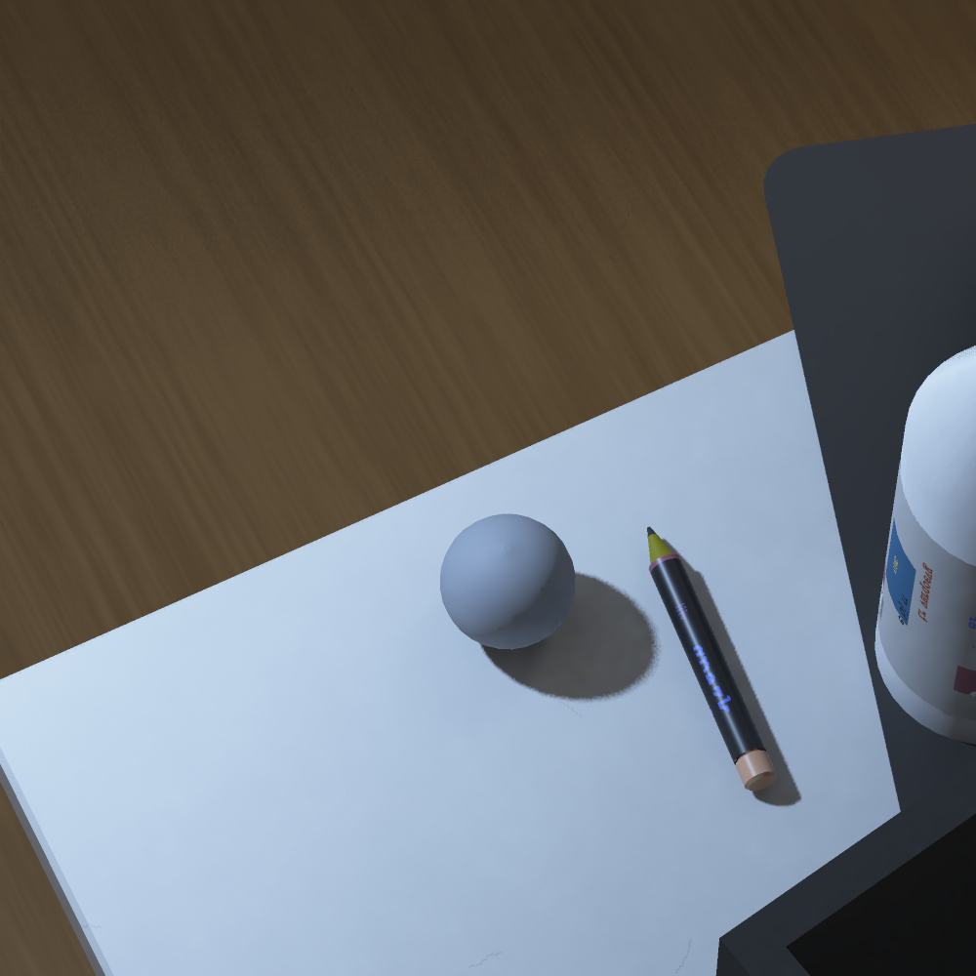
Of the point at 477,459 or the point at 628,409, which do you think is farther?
the point at 477,459

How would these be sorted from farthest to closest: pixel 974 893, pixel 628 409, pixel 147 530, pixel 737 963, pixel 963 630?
pixel 147 530 → pixel 628 409 → pixel 963 630 → pixel 974 893 → pixel 737 963

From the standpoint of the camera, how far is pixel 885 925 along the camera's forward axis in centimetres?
100.1

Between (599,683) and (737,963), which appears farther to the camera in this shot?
(599,683)

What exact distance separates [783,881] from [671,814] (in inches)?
1.50

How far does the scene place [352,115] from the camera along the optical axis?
2.257 metres

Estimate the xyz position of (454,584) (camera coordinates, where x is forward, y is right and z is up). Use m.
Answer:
(1.228, -0.010, -0.028)

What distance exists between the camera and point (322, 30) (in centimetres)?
228.5

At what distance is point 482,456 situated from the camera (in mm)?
2151

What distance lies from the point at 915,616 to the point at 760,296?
1016mm

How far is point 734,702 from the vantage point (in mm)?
1231

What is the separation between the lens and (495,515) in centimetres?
123.8

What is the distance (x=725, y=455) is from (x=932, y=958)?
272 mm

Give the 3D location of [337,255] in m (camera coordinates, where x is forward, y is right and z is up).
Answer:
(2.213, -0.079, 0.122)

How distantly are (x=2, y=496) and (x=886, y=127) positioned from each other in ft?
1.673

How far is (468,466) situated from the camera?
214.9cm

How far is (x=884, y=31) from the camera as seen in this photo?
2.281 metres
